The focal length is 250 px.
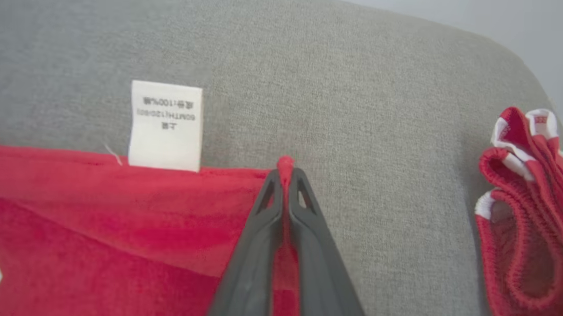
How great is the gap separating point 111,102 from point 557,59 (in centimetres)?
69.5

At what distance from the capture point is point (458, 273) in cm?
14.3

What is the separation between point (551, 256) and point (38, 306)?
26.2 cm

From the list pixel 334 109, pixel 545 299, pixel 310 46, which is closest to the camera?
pixel 545 299

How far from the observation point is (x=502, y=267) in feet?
0.450

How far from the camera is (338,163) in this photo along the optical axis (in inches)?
6.61

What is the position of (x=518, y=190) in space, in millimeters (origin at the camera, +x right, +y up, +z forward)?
(141, -19, 139)

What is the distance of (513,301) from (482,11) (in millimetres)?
468

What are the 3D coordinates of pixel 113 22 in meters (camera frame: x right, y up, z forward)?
(-0.135, 0.109, 0.210)

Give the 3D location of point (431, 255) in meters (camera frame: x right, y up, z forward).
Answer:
(0.092, -0.060, 0.146)

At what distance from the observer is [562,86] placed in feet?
1.539

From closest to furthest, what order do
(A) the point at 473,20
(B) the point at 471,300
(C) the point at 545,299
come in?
(C) the point at 545,299
(B) the point at 471,300
(A) the point at 473,20

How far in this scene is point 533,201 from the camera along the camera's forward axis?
13.3 cm

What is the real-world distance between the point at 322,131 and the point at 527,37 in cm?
50.6

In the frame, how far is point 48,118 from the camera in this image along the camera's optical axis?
0.159 m

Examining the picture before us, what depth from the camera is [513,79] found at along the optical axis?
0.866 feet

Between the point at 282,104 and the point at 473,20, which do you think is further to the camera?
the point at 473,20

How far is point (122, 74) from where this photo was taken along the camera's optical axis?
0.183 meters

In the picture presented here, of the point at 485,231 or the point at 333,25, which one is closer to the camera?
the point at 485,231

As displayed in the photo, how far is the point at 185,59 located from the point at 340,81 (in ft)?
0.399

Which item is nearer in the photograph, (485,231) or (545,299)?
(545,299)

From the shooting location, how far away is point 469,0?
1.277 feet

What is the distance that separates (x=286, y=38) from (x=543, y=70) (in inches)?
21.91
